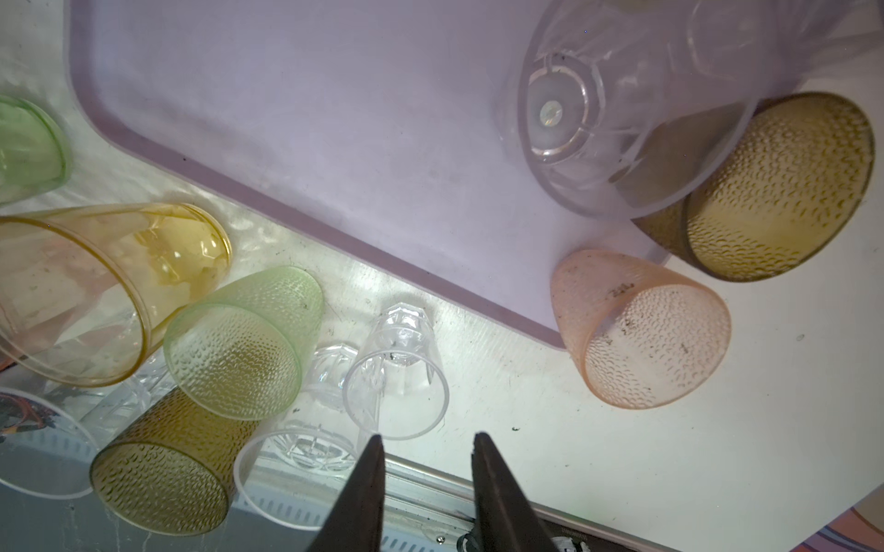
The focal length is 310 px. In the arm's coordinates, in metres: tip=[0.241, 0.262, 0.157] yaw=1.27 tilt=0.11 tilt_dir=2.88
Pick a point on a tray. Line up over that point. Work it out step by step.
Tray: pixel (320, 110)
Going straight down, the gripper lands at: (431, 277)
Error right in the picture ≈ -0.070 m
Error up in the picture ≈ 0.103 m
Picture right, in the arm's axes = (cos(yaw), sin(yaw)) = (cos(1.27), sin(1.27)) = (0.296, 0.955)
Picture up, in the arm's axes = (-sin(yaw), cos(yaw)) = (-0.955, 0.296)
Move = error right · picture right + error up · picture up = -0.070 · (0.296, 0.955) + 0.103 · (-0.955, 0.296) = (-0.119, -0.036) m
Target = tip + move = (0.241, 0.262) + (-0.119, -0.036) = (0.122, 0.226) m
Distance to move = √((-0.119)² + (-0.036)²) = 0.124 m
Already lined up (within 0.02 m)? 0.124 ≥ 0.02, so no
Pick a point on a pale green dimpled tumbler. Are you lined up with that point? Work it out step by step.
Pale green dimpled tumbler: pixel (241, 340)
Going straight down, the gripper lands at: (431, 277)
Error right in the picture ≈ -0.104 m
Error up in the picture ≈ -0.010 m
Picture right, in the arm's axes = (cos(yaw), sin(yaw)) = (cos(1.27), sin(1.27)) = (0.296, 0.955)
Picture up, in the arm's axes = (-sin(yaw), cos(yaw)) = (-0.955, 0.296)
Move = error right · picture right + error up · picture up = -0.104 · (0.296, 0.955) + (-0.010) · (-0.955, 0.296) = (-0.021, -0.102) m
Target = tip + move = (0.241, 0.262) + (-0.021, -0.102) = (0.220, 0.160) m
Distance to move = √((-0.021)² + (-0.102)²) = 0.104 m
Lined up (within 0.02 m)? 0.104 ≥ 0.02, so no
